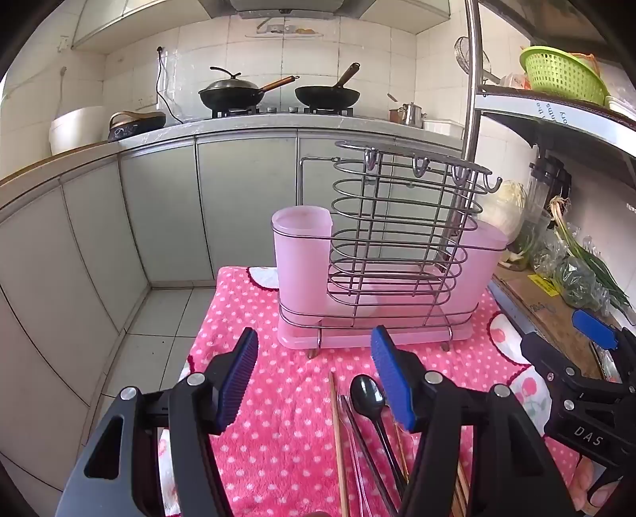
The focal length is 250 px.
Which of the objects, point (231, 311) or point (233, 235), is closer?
point (231, 311)

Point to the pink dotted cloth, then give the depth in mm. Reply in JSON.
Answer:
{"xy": [286, 381], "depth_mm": 261}

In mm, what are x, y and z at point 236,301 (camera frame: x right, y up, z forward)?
(-122, -48, 361)

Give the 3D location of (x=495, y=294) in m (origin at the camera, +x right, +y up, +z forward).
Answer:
(0.389, -0.054, 0.425)

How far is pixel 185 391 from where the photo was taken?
0.065 metres

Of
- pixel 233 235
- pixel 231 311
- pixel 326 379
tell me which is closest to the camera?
pixel 326 379

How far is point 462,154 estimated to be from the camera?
48.2cm

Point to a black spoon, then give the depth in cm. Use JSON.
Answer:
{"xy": [367, 394], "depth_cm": 23.6}

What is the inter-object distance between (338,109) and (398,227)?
0.644 m

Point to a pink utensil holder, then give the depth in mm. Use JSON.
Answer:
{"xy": [302, 263], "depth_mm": 238}

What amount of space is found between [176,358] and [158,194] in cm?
67.1

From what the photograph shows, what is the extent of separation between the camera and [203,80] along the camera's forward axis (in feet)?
3.288

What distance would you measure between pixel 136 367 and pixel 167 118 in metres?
1.336

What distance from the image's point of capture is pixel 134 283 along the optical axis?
92.7 cm

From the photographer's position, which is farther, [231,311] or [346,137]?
[346,137]

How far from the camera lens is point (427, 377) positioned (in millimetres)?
71

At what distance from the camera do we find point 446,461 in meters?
0.039

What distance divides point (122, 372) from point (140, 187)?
0.763 m

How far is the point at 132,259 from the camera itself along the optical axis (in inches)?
35.79

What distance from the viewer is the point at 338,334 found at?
281 mm

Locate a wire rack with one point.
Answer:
(397,238)
